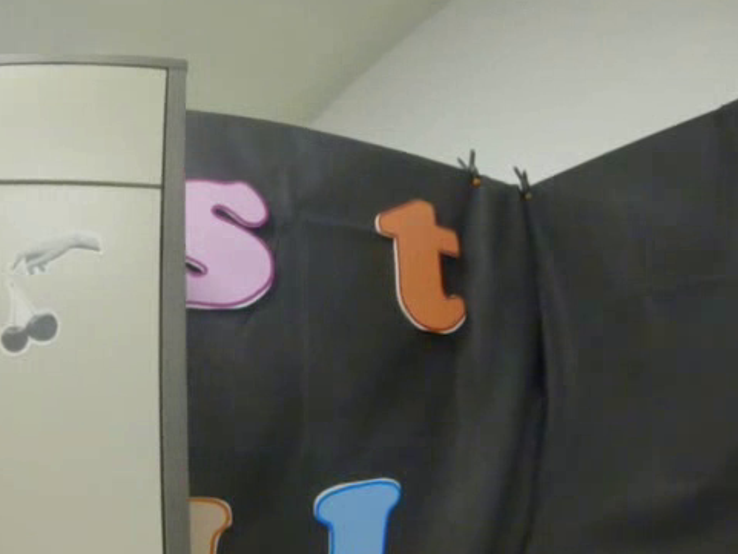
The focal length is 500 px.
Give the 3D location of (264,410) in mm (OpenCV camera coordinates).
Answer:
(-141, 209, 644)

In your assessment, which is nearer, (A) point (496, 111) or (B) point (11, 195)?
(B) point (11, 195)

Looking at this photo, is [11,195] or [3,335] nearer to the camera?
[3,335]

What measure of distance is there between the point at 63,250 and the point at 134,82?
193mm

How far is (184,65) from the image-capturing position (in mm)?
393

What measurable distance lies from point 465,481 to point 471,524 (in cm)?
8.8

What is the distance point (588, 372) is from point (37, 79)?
3.048 feet

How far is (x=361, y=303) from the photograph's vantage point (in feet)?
2.552

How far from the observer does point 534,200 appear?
3.510 feet

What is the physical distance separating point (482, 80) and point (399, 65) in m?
0.523

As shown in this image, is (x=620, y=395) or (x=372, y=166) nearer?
(x=620, y=395)

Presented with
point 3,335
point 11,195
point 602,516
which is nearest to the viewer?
point 3,335

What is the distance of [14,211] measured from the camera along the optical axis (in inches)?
10.26

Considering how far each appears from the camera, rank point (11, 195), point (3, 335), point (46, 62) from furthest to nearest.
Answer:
point (46, 62), point (11, 195), point (3, 335)

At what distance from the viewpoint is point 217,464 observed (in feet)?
1.934

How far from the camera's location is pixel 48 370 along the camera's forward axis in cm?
23.5

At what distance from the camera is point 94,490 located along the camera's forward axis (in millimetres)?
222

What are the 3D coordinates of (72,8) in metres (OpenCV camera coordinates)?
(-0.939, -1.222, 1.355)

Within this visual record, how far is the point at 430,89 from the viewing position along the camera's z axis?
1680mm

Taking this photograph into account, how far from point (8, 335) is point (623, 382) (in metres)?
0.883

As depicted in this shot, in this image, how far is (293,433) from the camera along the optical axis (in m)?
0.656

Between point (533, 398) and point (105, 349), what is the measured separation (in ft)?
2.620

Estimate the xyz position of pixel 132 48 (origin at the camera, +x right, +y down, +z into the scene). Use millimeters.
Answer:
(-838, -1115, 1660)
